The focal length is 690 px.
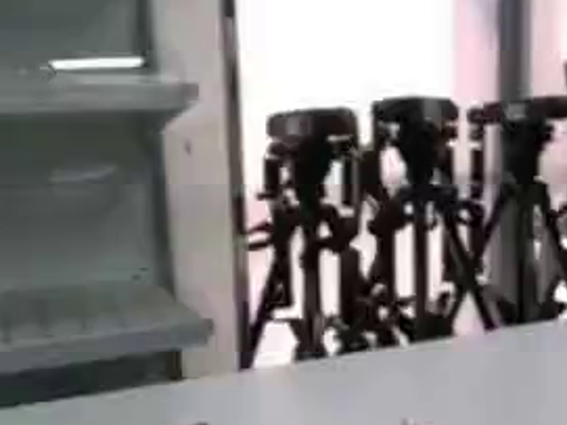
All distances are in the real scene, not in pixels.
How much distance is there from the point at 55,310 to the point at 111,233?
247 mm

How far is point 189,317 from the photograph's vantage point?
109.6 centimetres

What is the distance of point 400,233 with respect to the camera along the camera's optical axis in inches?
55.70

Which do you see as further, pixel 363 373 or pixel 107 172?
pixel 107 172

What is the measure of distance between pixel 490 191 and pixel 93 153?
0.904 m

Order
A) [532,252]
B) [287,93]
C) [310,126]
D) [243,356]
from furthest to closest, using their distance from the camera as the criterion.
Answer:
[287,93] → [532,252] → [310,126] → [243,356]

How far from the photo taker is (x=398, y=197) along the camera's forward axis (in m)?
1.430

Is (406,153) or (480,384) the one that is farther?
(406,153)

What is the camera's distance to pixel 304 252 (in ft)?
4.170

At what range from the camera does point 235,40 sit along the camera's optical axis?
95.1cm

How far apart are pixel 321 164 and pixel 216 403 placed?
31.06 inches

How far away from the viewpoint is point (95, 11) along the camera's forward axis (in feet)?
4.475

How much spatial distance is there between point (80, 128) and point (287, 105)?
588mm

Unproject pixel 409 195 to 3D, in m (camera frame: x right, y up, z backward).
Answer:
(0.254, 0.031, -1.422)

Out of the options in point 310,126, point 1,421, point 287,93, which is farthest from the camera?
point 287,93

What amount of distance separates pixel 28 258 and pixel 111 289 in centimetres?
17.0

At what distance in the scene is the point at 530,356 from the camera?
2.065 feet

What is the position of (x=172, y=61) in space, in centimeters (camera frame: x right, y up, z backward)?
(-20.4, 27.3, -129.1)

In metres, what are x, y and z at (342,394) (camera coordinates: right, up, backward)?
(0.047, -0.148, -0.553)

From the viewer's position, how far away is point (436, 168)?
142.8cm

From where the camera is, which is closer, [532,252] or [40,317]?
[40,317]

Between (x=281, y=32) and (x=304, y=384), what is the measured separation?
1308 millimetres

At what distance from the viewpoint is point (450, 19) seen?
1.971 m
